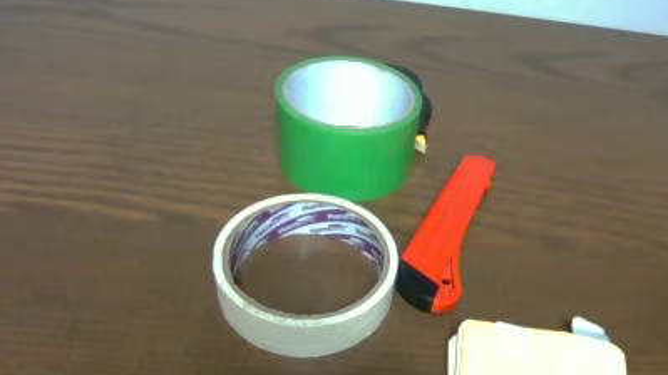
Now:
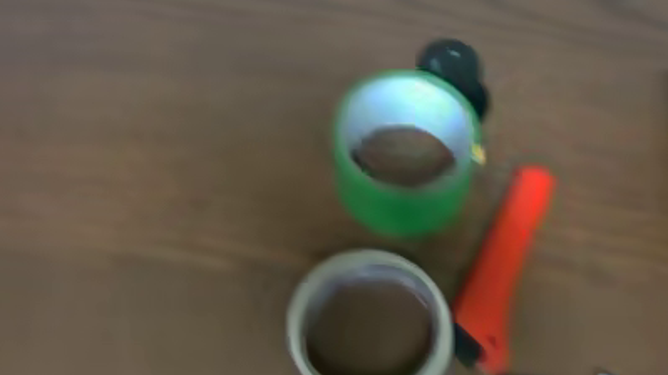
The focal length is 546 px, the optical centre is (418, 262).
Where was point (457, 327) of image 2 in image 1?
[406, 265]
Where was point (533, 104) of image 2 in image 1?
[473, 118]
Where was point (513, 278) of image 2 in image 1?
[463, 231]
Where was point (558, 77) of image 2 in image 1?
[494, 103]
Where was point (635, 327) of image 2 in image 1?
[601, 289]
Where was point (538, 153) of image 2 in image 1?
[481, 150]
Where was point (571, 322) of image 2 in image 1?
[532, 283]
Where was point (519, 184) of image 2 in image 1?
[464, 163]
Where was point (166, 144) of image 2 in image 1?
[106, 124]
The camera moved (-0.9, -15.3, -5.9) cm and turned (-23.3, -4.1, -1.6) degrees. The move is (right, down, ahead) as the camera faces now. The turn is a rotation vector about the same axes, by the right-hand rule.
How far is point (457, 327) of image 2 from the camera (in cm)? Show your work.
Match in image 1: (406, 265)
Lens distortion: small
With the camera's turn undone = (406, 265) rotated by (23.3, 4.1, 1.6) degrees = (450, 30)
Disparity in y = 30 - 327 = -297 px
Pixels from centre = 30 - 262 = -232 px
Depth = (focal length * move down - pixels from centre * move ahead) / disparity = (546 * (-15.3) - (-232) * (-5.9)) / (-297) = (-8353.8 - 1368.8) / (-297) = -9722.6 / (-297) = 32.7 cm
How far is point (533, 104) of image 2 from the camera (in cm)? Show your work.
Match in image 1: (473, 118)
Lens distortion: small
With the camera's turn undone = (473, 118) rotated by (23.3, 4.1, 1.6) degrees = (539, -167)
Disparity in y = -167 - 104 = -271 px
Pixels from centre = -167 - 262 = -429 px
Depth = (focal length * move down - pixels from centre * move ahead) / disparity = (546 * (-15.3) - (-429) * (-5.9)) / (-271) = (-8353.8 - 2531.1) / (-271) = -10884.9 / (-271) = 40.2 cm
